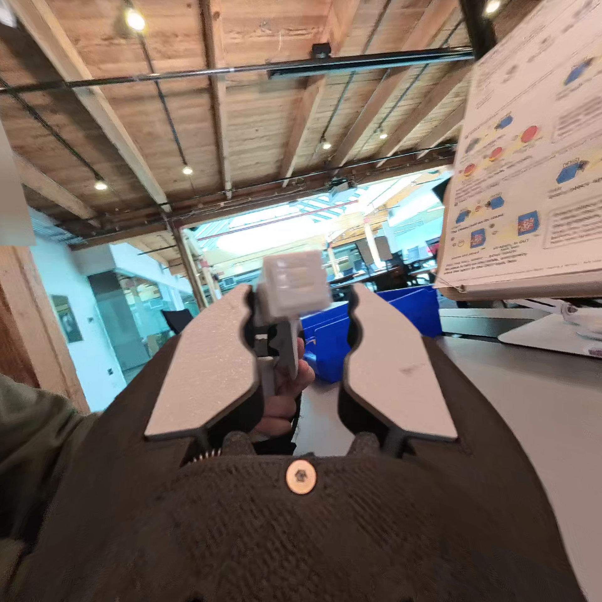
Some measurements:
* **the spot at pixel 402,371 range from camera:** 8 centimeters
* **the stand seen at 527,163-to-spot at pixel 258,149 depth gap:** 411 centimeters
* **the spot at pixel 270,81 observed depth:** 314 centimeters
* **viewer distance to the spot at pixel 100,245:** 483 centimeters
* **camera-to-spot at pixel 268,346 distance:** 26 centimeters
* **point-to-point distance the stand seen at 527,163–the spot at pixel 105,60:** 356 centimeters
* **depth at the spot at pixel 105,60:** 234 centimeters
